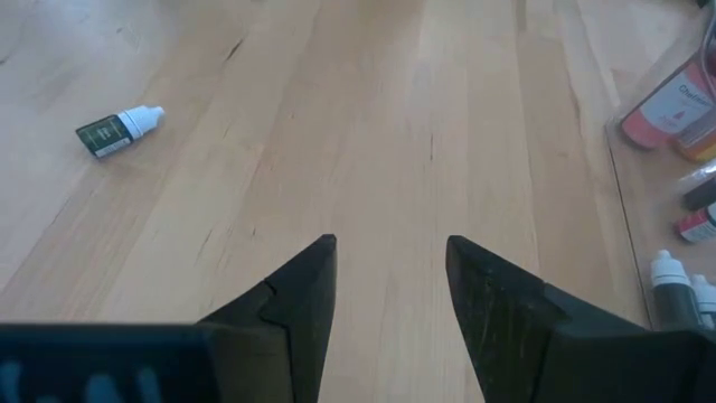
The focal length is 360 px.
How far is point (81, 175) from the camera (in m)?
0.21
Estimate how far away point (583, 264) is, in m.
0.23
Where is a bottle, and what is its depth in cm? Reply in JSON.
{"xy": [110, 133], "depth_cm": 21.1}
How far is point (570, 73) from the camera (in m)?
0.33
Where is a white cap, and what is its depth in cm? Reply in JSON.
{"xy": [667, 268], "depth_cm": 20.9}
